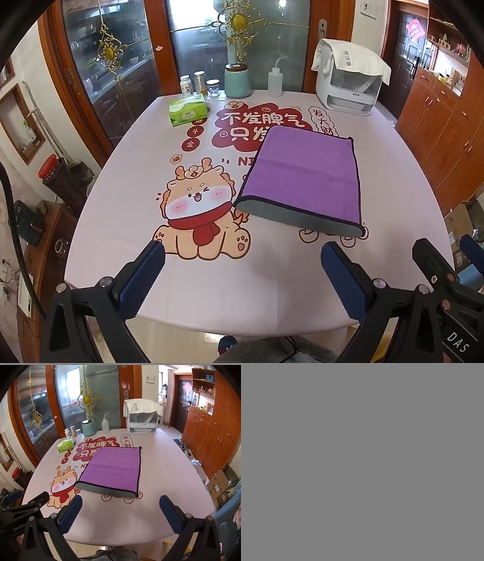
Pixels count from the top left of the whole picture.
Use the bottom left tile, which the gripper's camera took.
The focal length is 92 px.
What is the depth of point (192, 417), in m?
1.37
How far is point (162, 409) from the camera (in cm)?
56.3
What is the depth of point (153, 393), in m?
0.59
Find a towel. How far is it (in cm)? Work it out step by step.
Position in the image: (114, 469)
Edge pixels: (84, 468), (140, 472)
Span in pixels = √((140 − 84)² + (472 − 468)²) = 56 px
Physical span ≈ 30.0 cm
Distance = focal length × physical span / span in pixels = 92 × 30.0 / 56 = 49.3 cm
